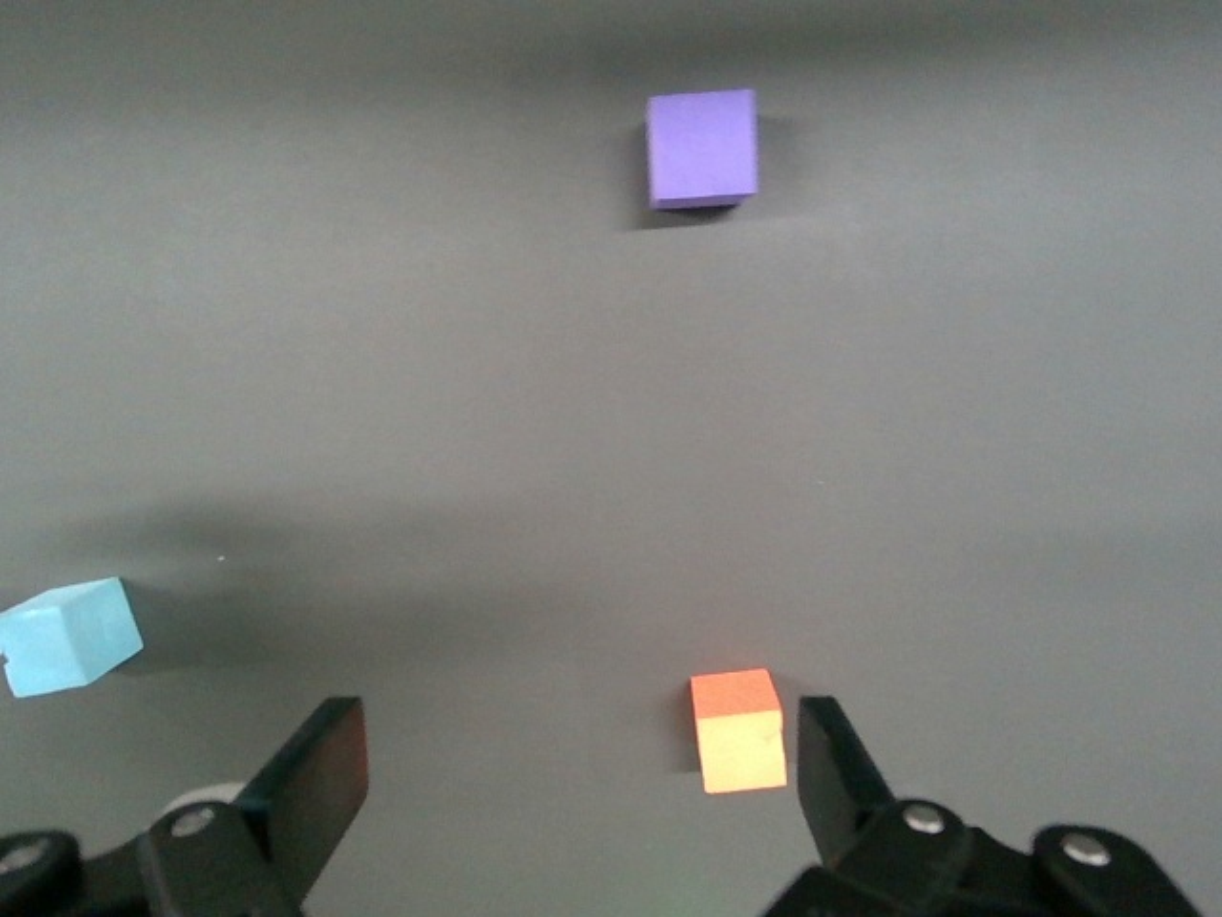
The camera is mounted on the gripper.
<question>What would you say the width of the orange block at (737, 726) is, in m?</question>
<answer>0.064 m</answer>
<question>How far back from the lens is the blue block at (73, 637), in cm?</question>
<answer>52.9 cm</answer>
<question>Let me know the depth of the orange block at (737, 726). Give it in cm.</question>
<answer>53.7 cm</answer>
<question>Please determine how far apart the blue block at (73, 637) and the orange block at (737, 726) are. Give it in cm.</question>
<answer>48.6 cm</answer>
